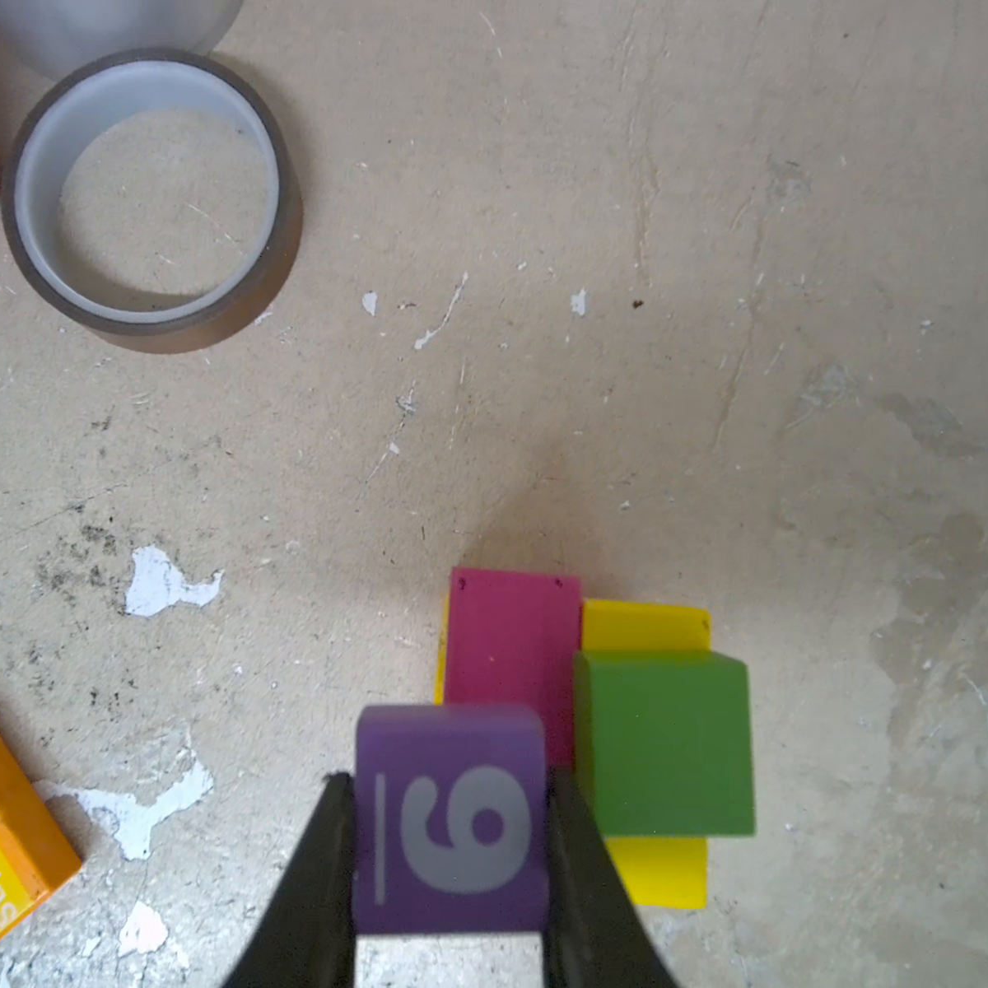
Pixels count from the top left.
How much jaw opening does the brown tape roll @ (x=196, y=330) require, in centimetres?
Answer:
9.1 centimetres.
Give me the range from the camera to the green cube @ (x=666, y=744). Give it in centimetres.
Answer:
10.7 centimetres.
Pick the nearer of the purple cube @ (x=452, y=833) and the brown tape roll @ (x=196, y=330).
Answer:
The purple cube.
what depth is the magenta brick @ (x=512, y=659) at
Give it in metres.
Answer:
0.122 metres.
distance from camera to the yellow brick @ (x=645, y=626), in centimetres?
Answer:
12.2 centimetres.
